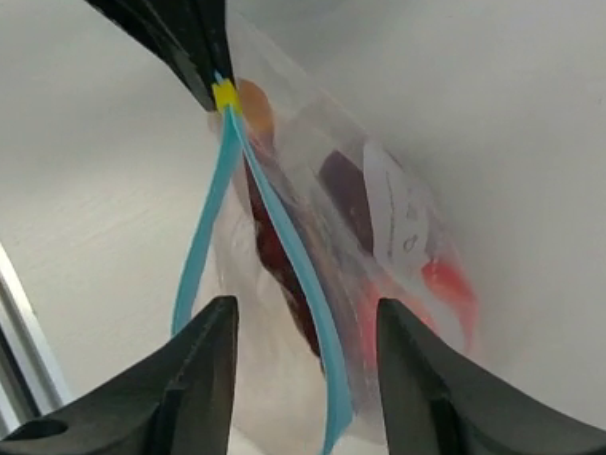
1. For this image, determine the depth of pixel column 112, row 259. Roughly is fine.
48cm.
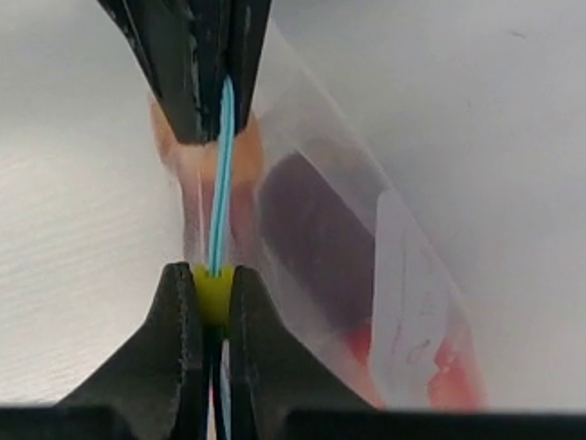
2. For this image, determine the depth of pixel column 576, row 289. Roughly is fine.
40cm.
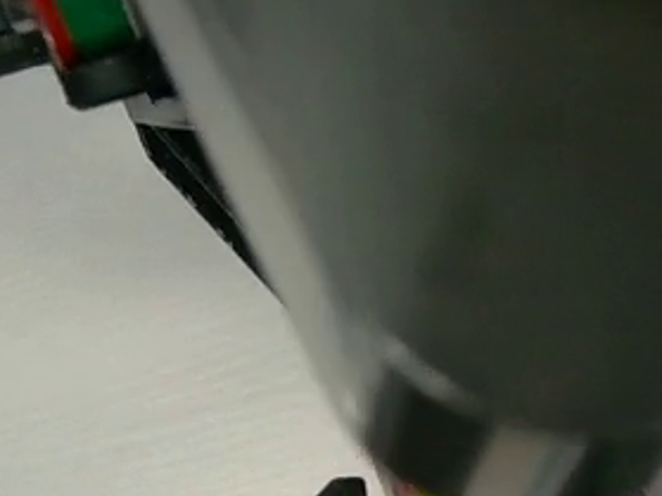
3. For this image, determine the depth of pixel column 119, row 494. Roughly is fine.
39cm.
